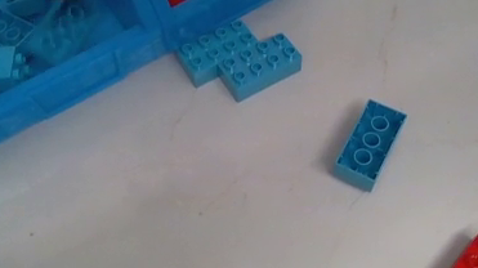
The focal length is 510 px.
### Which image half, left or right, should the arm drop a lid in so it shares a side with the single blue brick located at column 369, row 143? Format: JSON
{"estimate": "right"}

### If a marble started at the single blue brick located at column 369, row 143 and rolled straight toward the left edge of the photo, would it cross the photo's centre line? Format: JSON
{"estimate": "yes"}

